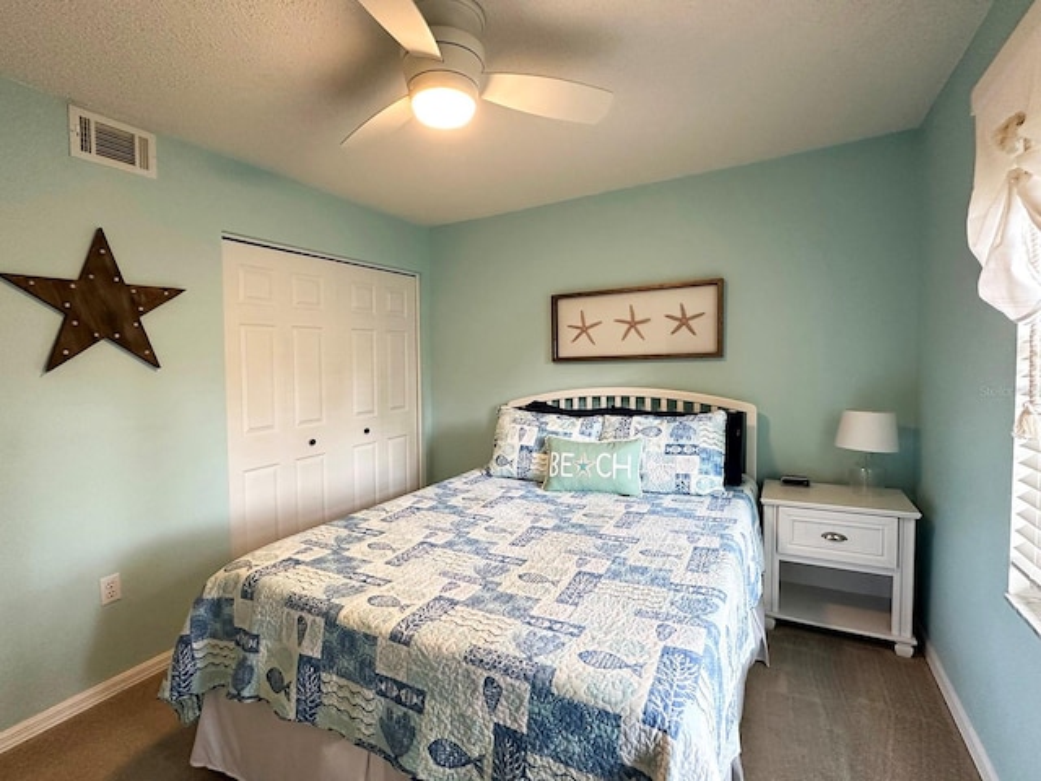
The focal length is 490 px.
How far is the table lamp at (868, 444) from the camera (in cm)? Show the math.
Endpoints: (866, 410), (867, 488)
Real size ≈ 36.1 cm
Size in the image = √((867 - 866)² + (488 - 410)²) = 78 px
Depth = focal length × real size / size in the image = 490 × 36.1 / 78 = 226.8 cm
